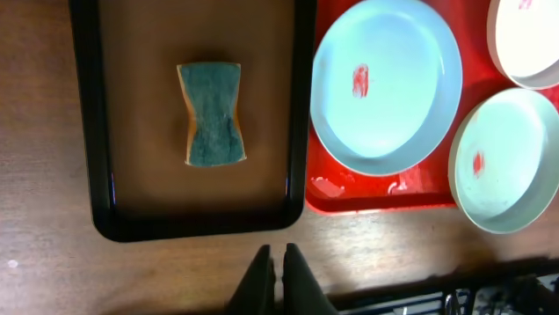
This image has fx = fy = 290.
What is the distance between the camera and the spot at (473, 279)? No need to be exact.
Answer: 428 millimeters
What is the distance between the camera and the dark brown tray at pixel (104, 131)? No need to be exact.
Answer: 251 millimeters
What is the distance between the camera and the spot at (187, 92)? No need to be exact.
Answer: 242 millimeters
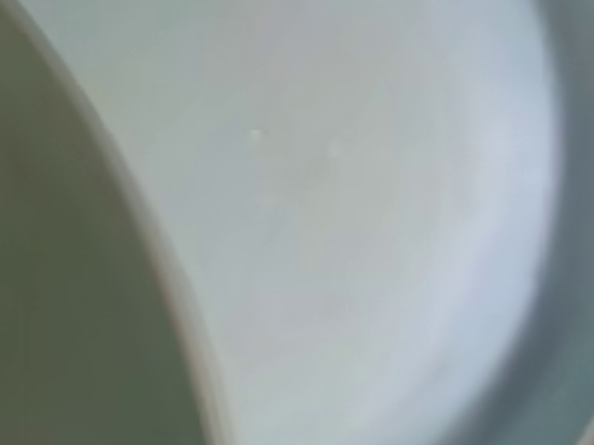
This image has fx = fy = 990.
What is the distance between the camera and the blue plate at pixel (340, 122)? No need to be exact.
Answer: 201 millimeters
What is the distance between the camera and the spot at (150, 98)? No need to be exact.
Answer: 196 millimeters
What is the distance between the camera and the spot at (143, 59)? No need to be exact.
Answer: 194 millimeters
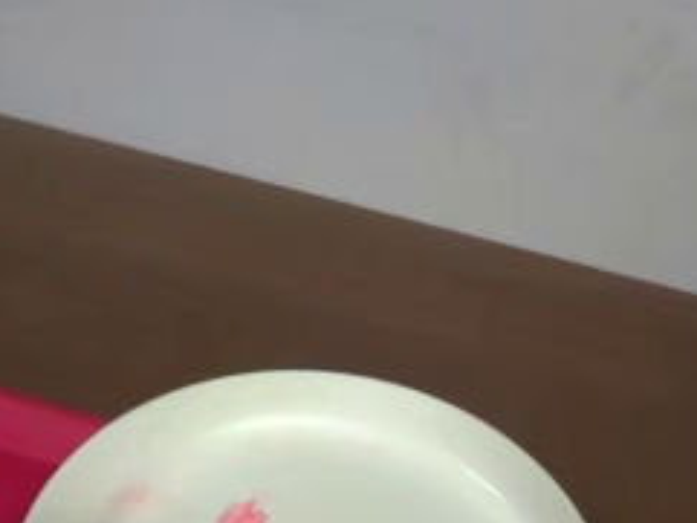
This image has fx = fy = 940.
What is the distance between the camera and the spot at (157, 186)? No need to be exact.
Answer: 620 millimeters
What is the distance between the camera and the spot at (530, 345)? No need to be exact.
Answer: 512 millimeters
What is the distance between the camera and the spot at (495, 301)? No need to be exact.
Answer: 553 millimeters
